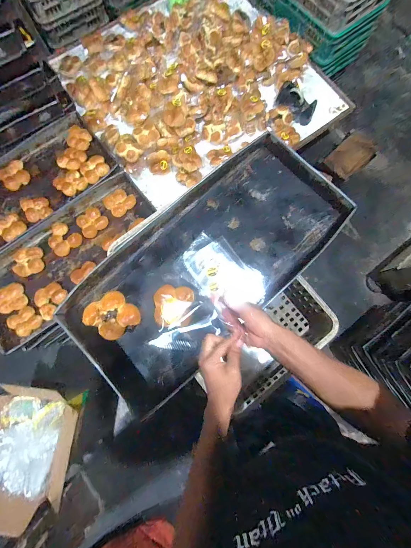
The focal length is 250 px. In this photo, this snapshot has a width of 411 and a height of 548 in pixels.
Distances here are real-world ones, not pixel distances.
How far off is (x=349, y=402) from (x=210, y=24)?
5.304ft

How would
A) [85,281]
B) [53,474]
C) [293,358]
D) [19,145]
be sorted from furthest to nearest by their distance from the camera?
1. [19,145]
2. [53,474]
3. [85,281]
4. [293,358]

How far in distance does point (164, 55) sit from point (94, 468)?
2110 millimetres

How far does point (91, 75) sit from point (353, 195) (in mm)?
1565

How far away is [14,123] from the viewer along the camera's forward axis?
1086mm

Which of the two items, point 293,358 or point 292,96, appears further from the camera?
point 292,96

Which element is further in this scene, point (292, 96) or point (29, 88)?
point (292, 96)

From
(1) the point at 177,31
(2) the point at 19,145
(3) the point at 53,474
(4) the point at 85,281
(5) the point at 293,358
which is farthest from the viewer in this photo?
(1) the point at 177,31

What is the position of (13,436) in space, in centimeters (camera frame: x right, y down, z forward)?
(-81.2, 68.4, 105.3)

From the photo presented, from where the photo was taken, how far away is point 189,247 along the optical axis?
2.411 ft

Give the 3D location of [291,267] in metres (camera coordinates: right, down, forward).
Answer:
(0.252, -0.020, 0.735)

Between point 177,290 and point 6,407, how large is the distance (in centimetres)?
100.8

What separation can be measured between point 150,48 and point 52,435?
1.917 m

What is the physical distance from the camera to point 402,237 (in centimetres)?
146.4

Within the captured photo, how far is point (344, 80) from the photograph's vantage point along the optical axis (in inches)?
65.19

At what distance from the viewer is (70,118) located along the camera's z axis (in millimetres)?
1166

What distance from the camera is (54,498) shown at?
38.34 inches

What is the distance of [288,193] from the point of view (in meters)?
0.783

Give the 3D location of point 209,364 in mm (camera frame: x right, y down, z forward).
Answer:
(7, 144, 399)

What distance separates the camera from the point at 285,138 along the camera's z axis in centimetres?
123.7

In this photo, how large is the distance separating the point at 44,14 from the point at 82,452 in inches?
91.79

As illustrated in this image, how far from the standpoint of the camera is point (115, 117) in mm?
1244

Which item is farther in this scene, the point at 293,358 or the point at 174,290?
the point at 174,290
